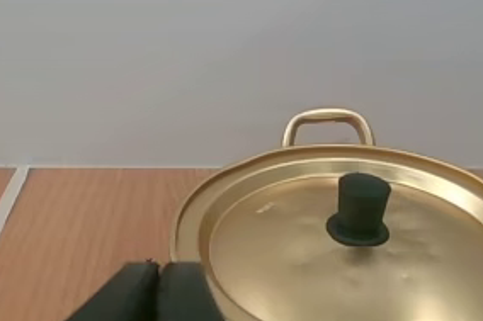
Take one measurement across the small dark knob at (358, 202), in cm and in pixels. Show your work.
Actual size ≈ 3.1 cm
Edges: (357, 245), (360, 174)
Size in pixels = √((360 − 357)² + (245 − 174)²) = 71 px
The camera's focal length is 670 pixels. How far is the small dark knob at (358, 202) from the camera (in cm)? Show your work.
Depth = focal length × actual size ÷ size in pixels = 670 × 3.1 ÷ 71 = 29.3 cm
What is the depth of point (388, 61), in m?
0.48
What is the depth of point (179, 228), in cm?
30.4
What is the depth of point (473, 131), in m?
0.50
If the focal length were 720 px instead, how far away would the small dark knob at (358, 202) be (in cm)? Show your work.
Depth = focal length × actual size ÷ size in pixels = 720 × 3.1 ÷ 71 = 31.4 cm
